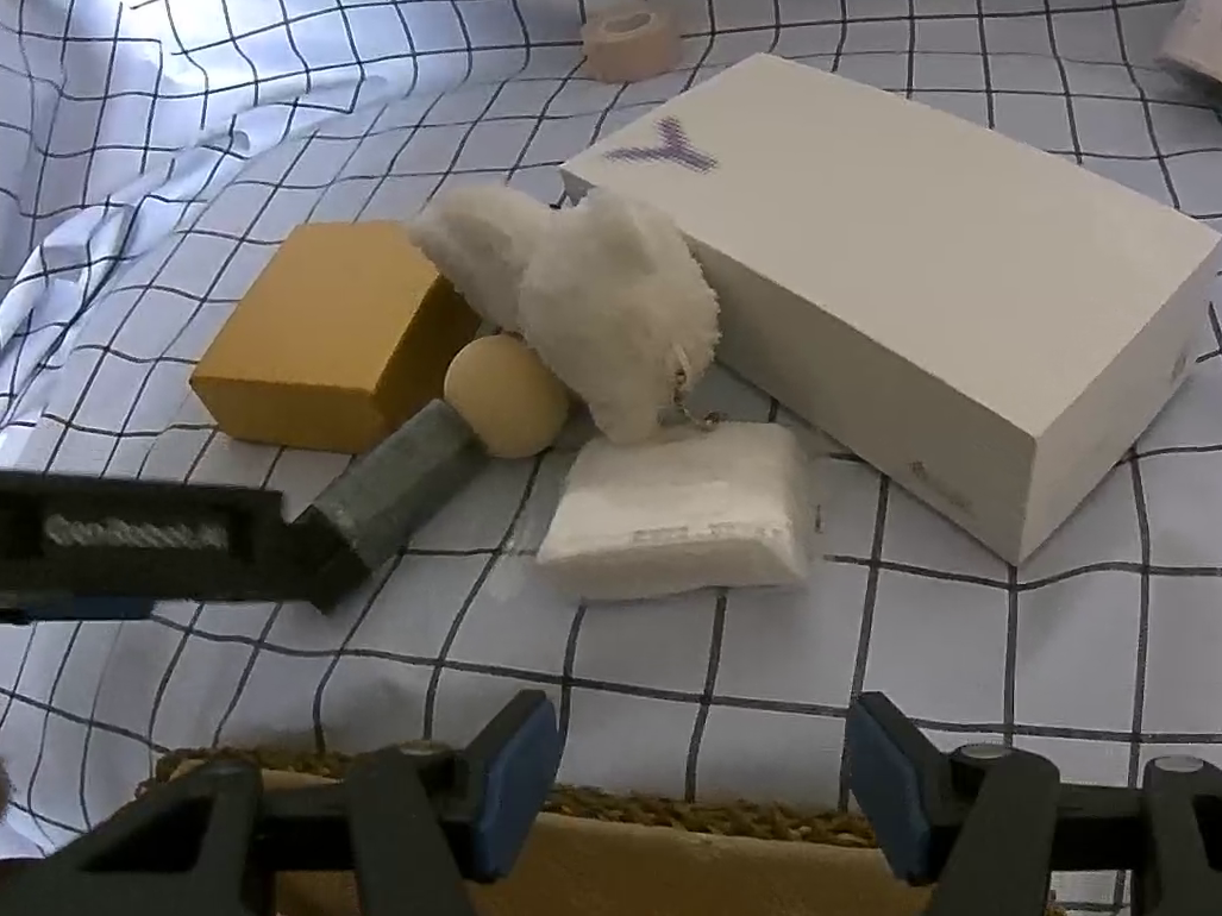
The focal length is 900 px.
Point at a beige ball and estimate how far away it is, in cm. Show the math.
Location: (501, 389)
Opposite edges: (464, 347), (549, 445)
Size in the image = sqrt((549 - 464)^2 + (445 - 347)^2) = 130 px
Actual size ≈ 3.8 cm
Distance from the camera = focal length * actual size / size in the image = 900 * 3.8 / 130 = 26.3 cm
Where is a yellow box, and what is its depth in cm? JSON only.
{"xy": [342, 340], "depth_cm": 27.1}
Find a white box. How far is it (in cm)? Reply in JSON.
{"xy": [983, 313], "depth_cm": 19.5}
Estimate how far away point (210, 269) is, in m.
0.374
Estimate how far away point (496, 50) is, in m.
0.444
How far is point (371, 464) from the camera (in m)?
0.238
